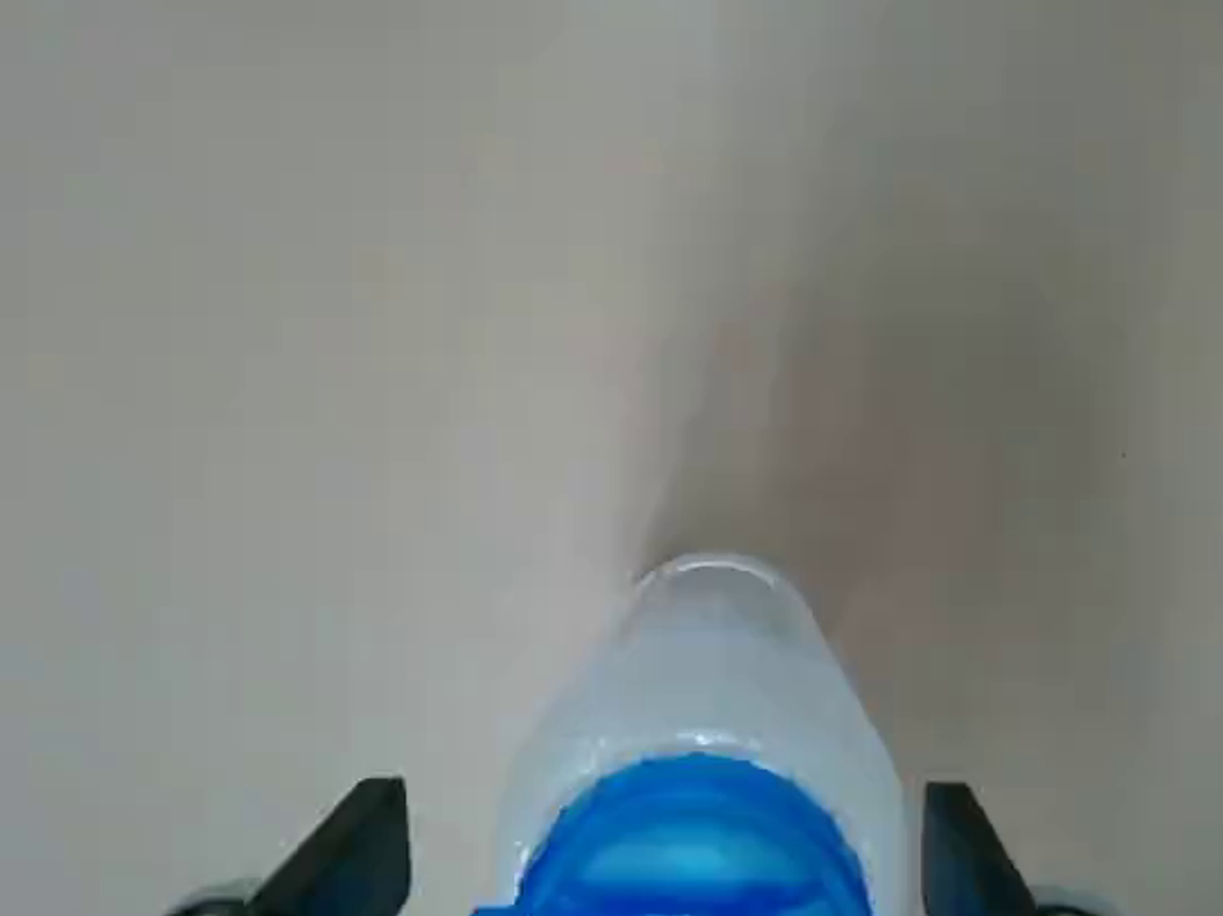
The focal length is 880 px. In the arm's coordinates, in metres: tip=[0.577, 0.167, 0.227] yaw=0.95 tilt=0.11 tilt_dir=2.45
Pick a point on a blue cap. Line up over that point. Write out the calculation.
Blue cap: pixel (671, 908)
Going straight down, the gripper lands at: (670, 794)
Error right in the image ≈ 0.001 m
Error up in the image ≈ -0.009 m
Image right, in the arm's axes = (cos(yaw), sin(yaw)) = (cos(0.95), sin(0.95)) = (0.582, 0.813)
Image up, in the arm's axes = (-sin(yaw), cos(yaw)) = (-0.813, 0.582)
Move = error right × image right + error up × image up = 0.001 × (0.582, 0.813) + (-0.009) × (-0.813, 0.582) = (0.008, -0.004) m
New position = tip + move = (0.577, 0.167) + (0.008, -0.004) = (0.585, 0.163) m
Distance to move = √(0.008² + (-0.004)²) = 0.009 m
Lined up to begin with (within 0.02 m)? 0.009 < 0.02, so yes
